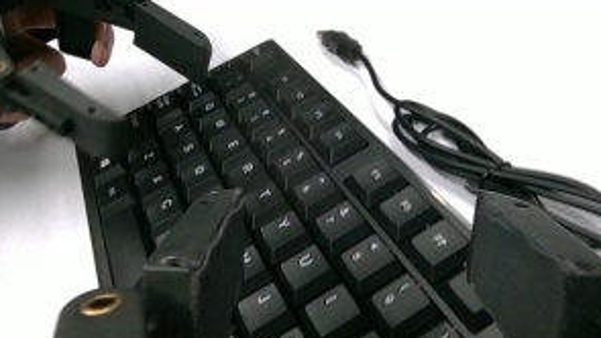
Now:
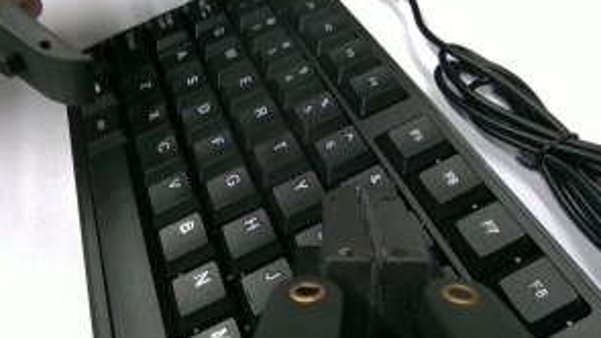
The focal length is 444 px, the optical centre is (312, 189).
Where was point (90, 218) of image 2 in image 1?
[105, 270]
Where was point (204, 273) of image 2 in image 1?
hidden
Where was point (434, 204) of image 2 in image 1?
[394, 227]
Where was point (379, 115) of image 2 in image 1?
[346, 161]
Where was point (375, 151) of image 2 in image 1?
[344, 190]
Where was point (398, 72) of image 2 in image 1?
[359, 126]
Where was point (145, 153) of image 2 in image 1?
[151, 211]
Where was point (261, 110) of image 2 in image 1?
[248, 167]
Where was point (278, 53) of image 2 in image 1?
[259, 120]
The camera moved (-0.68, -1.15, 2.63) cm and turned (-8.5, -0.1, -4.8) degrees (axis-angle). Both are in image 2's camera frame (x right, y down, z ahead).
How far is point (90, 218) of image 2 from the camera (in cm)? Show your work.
In image 1: (105, 270)
Lens distortion: small
Without the rotation = (105, 270) rotated by (8.5, 0.1, 4.8) degrees = (105, 186)
Parallax in y = 186 - 218 = -32 px
Pixels from centre = 186 - 189 = -3 px
Depth = (focal length * move down - pixels from centre * move ahead) / parallax = (444 * (-1.15) - (-3) * 2.63) / (-32) = (-510.6 - (-7.89)) / (-32) = -502.71 / (-32) = 15.7 cm
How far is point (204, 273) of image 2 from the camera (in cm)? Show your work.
In image 1: hidden, so can't triangulate
Depth by eye: about 13.0 cm
